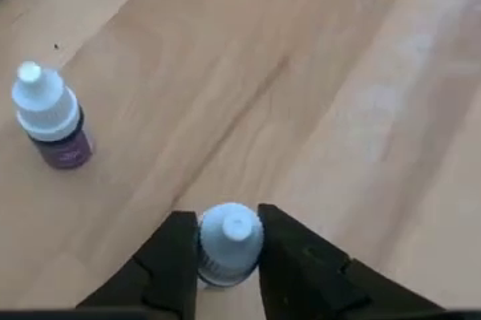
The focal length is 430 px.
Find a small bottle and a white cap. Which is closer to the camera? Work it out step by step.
Small bottle: pixel (51, 114), depth ≈ 12.0 cm
White cap: pixel (230, 225), depth ≈ 8.8 cm
Compare the depths: 8.8 < 12.0
Answer: white cap
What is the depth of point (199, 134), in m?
0.160
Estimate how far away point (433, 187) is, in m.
0.156
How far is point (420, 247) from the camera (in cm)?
14.7
